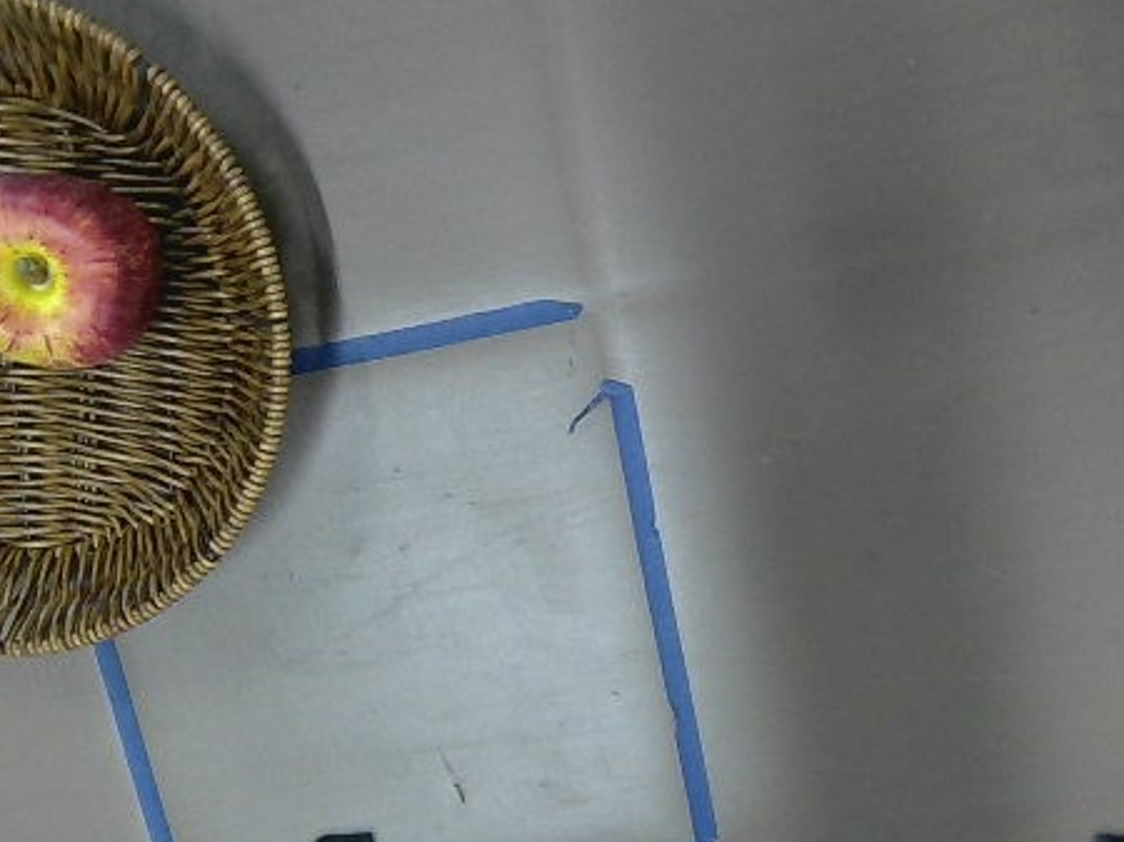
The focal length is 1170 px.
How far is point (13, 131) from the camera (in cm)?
44.1
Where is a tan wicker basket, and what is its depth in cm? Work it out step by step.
Position in the image: (48, 505)
Endpoints: (48, 1), (48, 650)
Size in the image = 650 − 1 = 649 px
Actual size ≈ 24.1 cm
Distance = focal length × actual size / size in the image = 1170 × 24.1 / 649 = 43.4 cm
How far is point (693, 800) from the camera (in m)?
0.500
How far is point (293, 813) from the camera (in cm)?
51.1
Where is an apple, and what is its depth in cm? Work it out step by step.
Position in the image: (48, 256)
Endpoints: (33, 362), (70, 176)
Size in the image = √((70 − 33)² + (362 − 176)²) = 190 px
Actual size ≈ 6.5 cm
Distance = focal length × actual size / size in the image = 1170 × 6.5 / 190 = 40.0 cm
